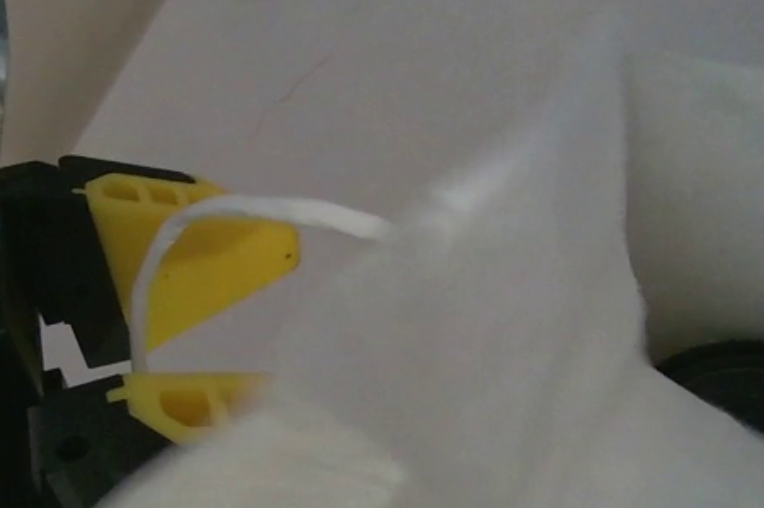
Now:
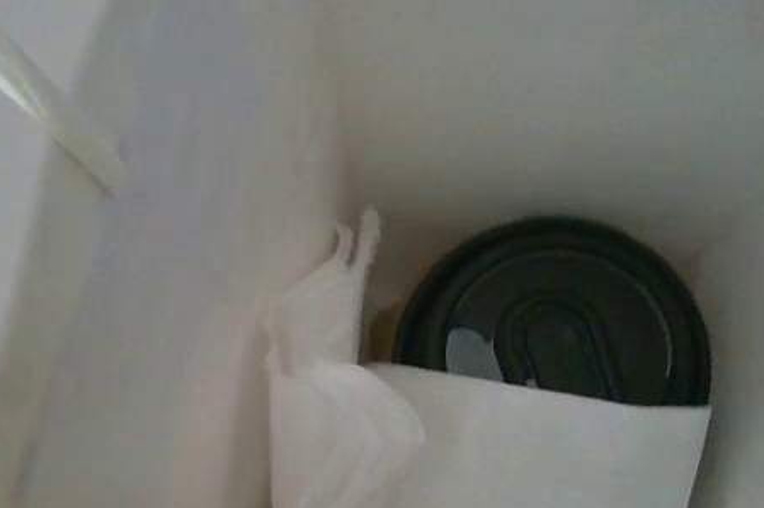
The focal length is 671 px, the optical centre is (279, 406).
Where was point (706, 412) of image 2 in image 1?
out of view
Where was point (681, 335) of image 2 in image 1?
out of view
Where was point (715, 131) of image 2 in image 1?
out of view
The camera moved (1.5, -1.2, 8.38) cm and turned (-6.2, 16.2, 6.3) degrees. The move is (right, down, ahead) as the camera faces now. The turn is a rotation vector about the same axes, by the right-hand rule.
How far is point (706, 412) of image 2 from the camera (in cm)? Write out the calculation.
Same point in image 1: out of view, so can't triangulate
Depth ≈ 17.0 cm
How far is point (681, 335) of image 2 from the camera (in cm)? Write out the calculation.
Same point in image 1: out of view, so can't triangulate
Depth ≈ 18.2 cm
